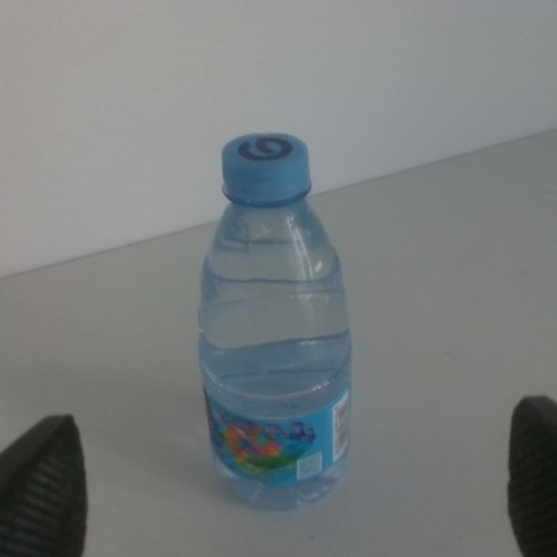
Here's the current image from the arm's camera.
Query: Treating the picture as a map oriented with north at the top, which is further south: the blue cap at pixel (266,157) or the bottle at pixel (294,446)?
Result: the bottle
Query: Counting pixel rows from the top of the image, which of the bottle at pixel (294,446) or the blue cap at pixel (266,157) has the lower row index?
Result: the blue cap
